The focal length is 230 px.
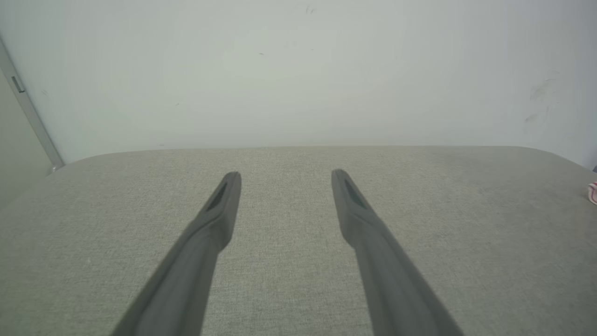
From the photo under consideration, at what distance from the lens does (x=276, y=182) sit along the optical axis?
0.350 m

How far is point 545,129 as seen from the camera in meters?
0.733

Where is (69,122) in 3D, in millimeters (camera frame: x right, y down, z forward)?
(-587, -97, 568)

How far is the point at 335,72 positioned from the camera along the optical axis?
569mm

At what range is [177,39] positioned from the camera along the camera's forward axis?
0.500 meters

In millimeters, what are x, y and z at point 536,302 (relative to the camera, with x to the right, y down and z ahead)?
(229, 136, 205)

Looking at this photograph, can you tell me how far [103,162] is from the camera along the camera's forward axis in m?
0.408

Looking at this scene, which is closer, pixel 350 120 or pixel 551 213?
pixel 551 213

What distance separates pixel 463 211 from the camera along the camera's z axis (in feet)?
1.000

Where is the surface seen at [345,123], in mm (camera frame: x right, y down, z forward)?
(133, -103, 641)

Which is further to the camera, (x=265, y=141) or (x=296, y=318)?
(x=265, y=141)

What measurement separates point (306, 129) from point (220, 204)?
0.564 m

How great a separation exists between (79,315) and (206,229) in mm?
212

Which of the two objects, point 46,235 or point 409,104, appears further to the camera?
point 409,104

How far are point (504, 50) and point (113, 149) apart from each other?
108.8 centimetres

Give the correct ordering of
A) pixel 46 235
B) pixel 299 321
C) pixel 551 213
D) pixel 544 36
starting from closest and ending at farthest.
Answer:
pixel 299 321 < pixel 46 235 < pixel 551 213 < pixel 544 36

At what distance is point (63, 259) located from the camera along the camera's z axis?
22.2 cm

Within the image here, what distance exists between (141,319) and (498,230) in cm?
36.8

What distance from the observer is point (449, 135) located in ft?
2.298

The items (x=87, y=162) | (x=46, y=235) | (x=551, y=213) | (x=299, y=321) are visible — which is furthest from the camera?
(x=87, y=162)

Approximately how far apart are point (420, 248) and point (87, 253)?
355 mm

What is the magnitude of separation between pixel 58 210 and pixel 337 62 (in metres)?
0.579

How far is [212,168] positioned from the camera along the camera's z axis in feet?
1.266
